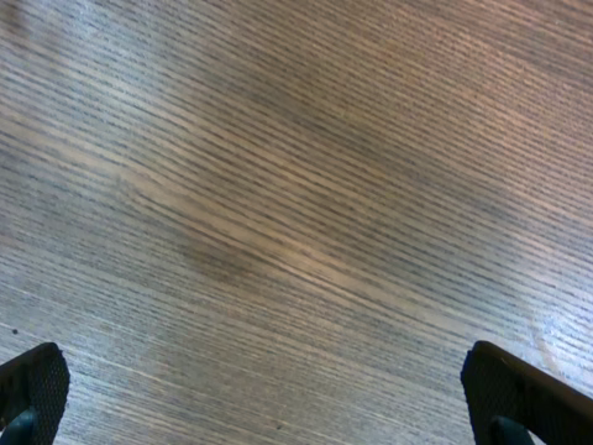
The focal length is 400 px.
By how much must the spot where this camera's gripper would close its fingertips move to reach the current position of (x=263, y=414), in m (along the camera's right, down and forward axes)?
(-0.005, 0.039, 0.055)

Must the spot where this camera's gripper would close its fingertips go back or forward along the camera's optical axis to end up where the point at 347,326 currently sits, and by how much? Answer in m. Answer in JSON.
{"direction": "forward", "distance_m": 0.053}

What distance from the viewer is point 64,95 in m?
0.129

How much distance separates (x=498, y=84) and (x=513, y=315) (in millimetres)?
83

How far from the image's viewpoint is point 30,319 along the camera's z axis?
0.452 feet

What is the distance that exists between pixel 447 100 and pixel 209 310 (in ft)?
0.365

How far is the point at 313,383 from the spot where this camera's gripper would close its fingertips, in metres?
0.063

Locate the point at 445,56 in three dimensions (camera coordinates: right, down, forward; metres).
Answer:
(0.050, -0.056, 0.139)

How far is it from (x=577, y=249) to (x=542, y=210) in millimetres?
20

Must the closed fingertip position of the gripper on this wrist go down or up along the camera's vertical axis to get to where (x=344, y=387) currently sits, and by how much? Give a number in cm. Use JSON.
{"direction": "down", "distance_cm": 2.8}

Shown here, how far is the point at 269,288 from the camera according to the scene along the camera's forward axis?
0.144 meters

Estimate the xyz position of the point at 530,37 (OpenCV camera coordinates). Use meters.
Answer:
(0.079, -0.063, 0.141)

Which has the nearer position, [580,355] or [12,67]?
[12,67]

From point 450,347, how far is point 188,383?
98 mm

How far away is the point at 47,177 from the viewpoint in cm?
13.2

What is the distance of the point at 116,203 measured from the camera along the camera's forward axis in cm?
13.5

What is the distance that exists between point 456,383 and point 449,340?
0.018 meters

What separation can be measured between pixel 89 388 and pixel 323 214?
0.108 meters

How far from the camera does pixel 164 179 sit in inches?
5.35

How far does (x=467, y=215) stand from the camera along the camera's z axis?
0.481ft

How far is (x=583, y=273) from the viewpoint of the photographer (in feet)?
0.503

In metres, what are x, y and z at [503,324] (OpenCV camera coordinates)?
(0.076, 0.038, 0.153)

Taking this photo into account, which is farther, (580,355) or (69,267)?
(580,355)

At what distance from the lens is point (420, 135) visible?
0.142 m
